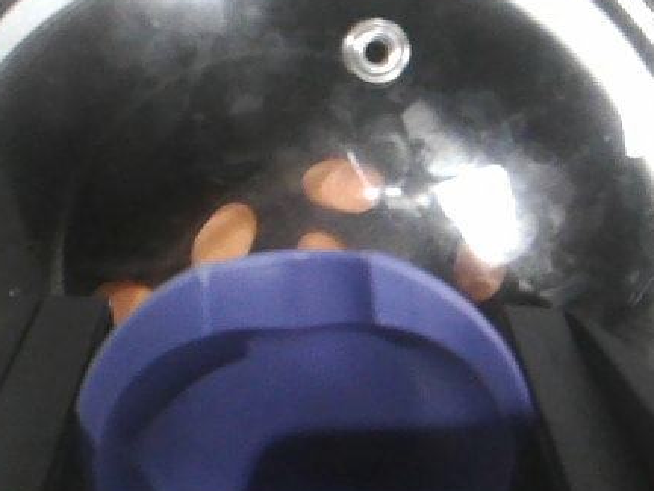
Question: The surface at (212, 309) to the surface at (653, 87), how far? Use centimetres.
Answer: 12.1

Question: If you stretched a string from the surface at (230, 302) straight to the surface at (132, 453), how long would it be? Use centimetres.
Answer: 1.9

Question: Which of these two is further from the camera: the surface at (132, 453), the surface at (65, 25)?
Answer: surface at (65, 25)

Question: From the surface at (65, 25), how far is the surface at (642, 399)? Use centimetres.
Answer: 12.0

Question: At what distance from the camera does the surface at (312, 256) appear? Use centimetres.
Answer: 6.9

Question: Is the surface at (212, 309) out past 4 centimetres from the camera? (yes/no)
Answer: yes

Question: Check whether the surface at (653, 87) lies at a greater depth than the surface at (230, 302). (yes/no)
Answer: yes

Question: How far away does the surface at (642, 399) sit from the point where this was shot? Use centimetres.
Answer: 7.3

